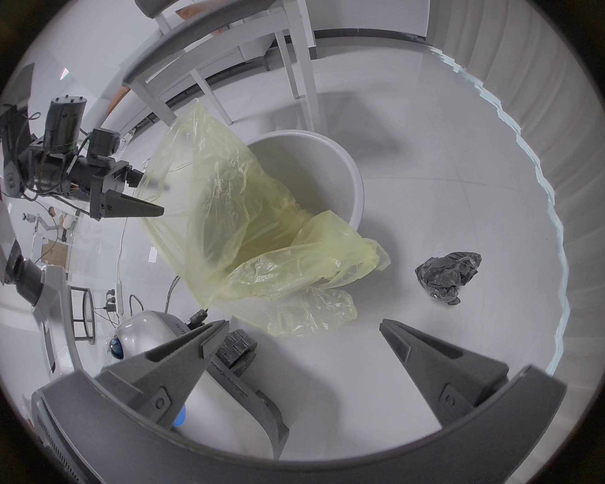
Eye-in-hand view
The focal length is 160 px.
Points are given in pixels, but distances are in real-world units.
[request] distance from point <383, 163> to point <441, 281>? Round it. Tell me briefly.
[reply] About 37 cm.
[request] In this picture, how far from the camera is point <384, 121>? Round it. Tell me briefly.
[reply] Depth: 47 cm.
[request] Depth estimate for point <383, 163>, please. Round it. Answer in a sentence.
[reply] The depth is 43 cm.
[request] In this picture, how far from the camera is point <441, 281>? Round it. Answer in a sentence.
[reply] That's 22 cm.
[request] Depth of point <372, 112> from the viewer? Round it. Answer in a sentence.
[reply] It's 49 cm away.
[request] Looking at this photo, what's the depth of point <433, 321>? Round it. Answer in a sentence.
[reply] It's about 31 cm away.
